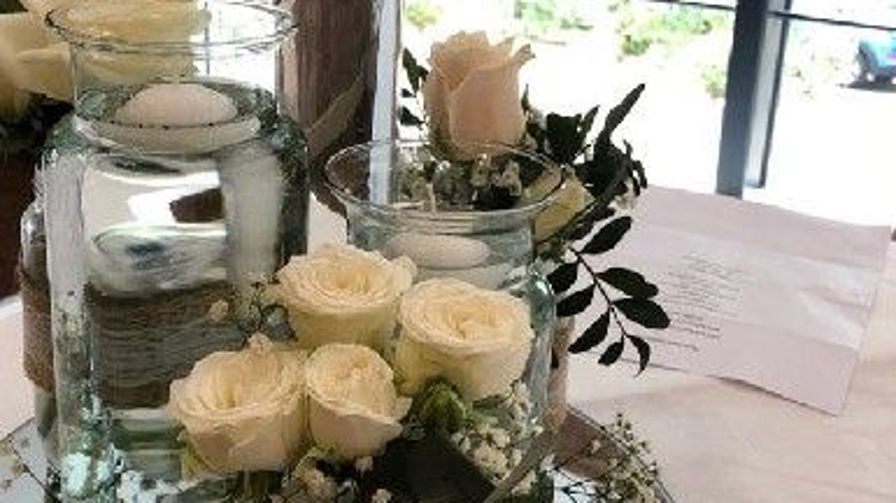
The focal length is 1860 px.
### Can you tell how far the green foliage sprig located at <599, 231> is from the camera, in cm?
84.0

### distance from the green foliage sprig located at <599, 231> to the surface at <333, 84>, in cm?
15.3

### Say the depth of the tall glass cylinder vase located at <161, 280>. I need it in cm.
71.7

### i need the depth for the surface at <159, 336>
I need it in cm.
71.8

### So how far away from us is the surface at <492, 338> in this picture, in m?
0.606

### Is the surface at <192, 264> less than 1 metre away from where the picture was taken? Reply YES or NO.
YES.

